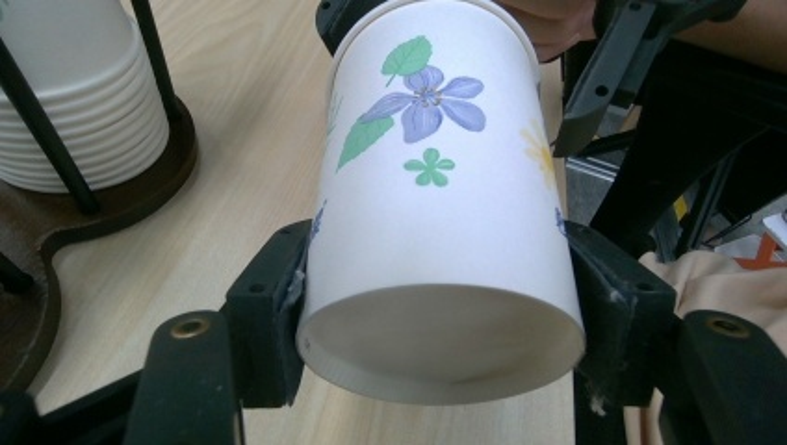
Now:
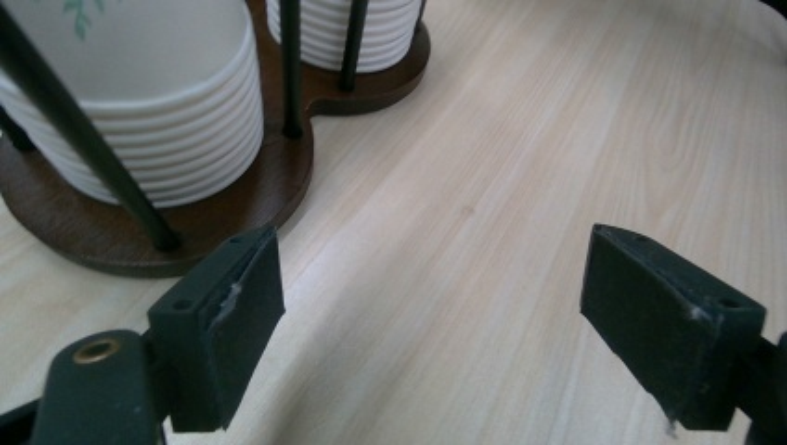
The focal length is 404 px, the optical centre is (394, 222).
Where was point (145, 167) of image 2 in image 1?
out of view
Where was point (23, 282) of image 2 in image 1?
out of view
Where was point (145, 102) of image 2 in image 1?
out of view
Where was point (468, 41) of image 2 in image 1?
[247, 110]
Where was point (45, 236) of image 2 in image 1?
out of view
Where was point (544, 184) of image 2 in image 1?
hidden
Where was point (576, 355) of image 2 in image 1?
[374, 426]
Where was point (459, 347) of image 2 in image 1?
out of view
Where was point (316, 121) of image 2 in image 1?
[65, 253]
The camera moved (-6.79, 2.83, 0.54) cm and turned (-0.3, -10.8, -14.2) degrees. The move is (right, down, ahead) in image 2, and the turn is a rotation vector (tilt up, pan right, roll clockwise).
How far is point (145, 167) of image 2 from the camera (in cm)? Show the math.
Match in image 1: out of view, so can't triangulate
Depth ~ 12.0 cm
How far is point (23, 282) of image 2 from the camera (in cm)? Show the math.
Match in image 1: out of view, so can't triangulate
Depth ~ 12.8 cm
